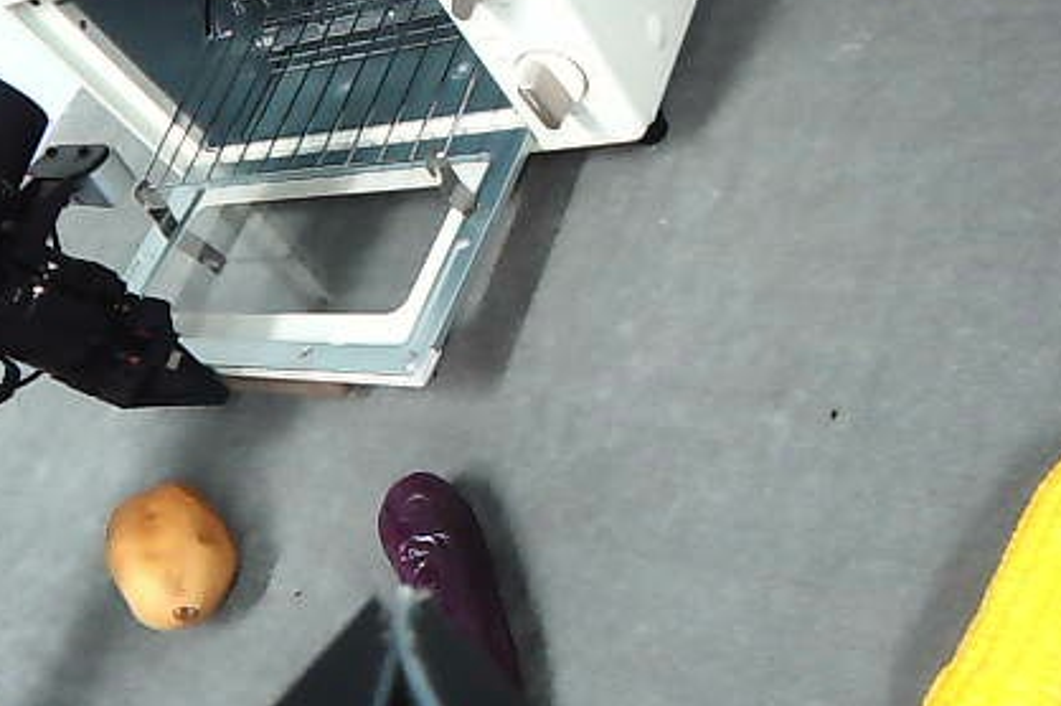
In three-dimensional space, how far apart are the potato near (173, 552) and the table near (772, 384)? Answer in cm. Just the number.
30.7
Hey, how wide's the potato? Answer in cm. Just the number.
6.5
